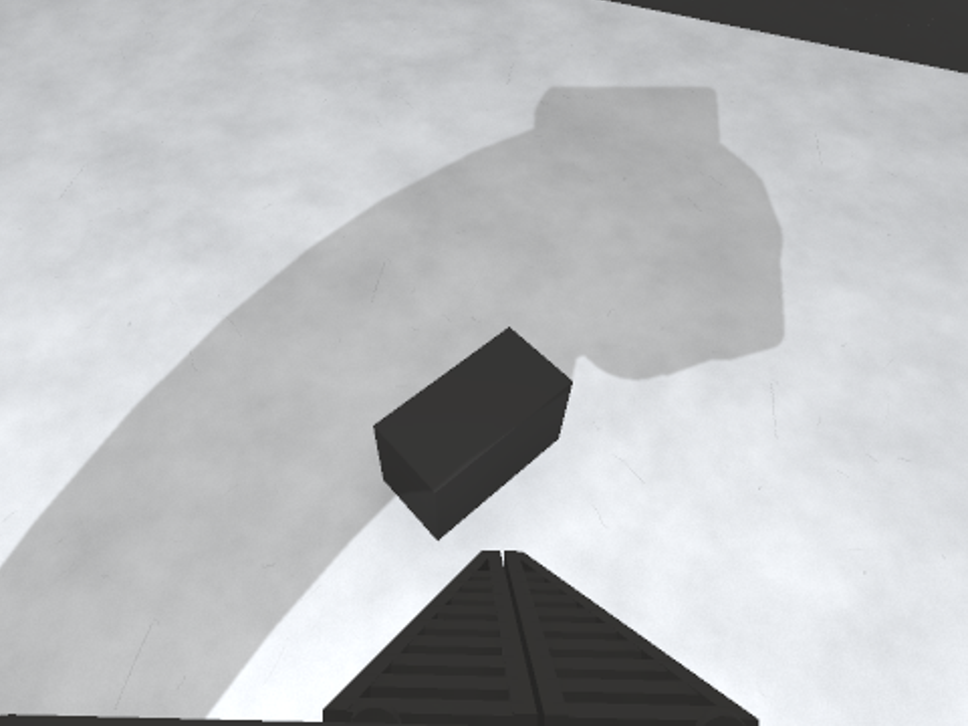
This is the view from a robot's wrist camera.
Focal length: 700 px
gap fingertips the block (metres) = 0.169
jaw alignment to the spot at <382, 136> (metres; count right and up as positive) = -0.063, +0.153
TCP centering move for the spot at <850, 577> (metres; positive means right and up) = +0.172, -0.084
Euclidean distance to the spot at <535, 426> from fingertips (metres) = 0.191
